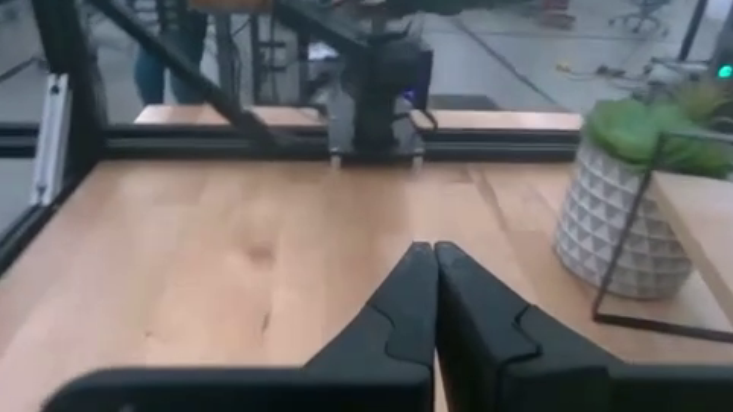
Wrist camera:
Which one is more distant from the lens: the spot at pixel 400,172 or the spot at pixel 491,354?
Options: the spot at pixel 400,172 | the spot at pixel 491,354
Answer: the spot at pixel 400,172
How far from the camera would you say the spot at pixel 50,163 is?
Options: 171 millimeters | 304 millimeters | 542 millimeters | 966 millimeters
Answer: 542 millimeters
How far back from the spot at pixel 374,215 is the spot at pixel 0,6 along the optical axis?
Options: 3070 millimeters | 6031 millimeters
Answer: 3070 millimeters
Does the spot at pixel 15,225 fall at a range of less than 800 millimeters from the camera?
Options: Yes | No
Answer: Yes
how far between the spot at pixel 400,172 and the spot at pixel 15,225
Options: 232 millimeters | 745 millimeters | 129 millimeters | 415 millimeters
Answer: 415 millimeters
